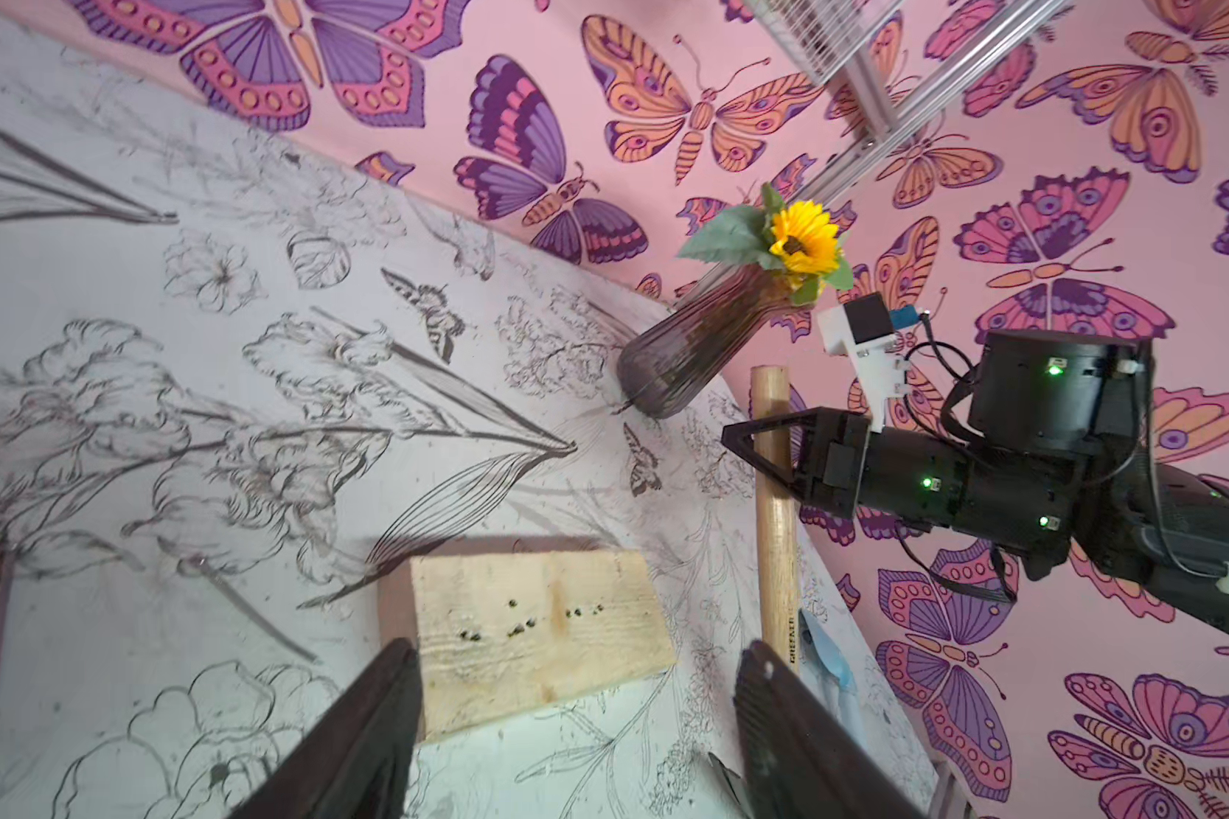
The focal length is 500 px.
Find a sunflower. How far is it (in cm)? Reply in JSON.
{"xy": [804, 231], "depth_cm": 46.0}
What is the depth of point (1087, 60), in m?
0.633
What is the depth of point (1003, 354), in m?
0.295
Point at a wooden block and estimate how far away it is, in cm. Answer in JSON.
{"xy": [539, 629], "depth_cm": 29.6}
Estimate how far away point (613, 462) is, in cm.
51.3
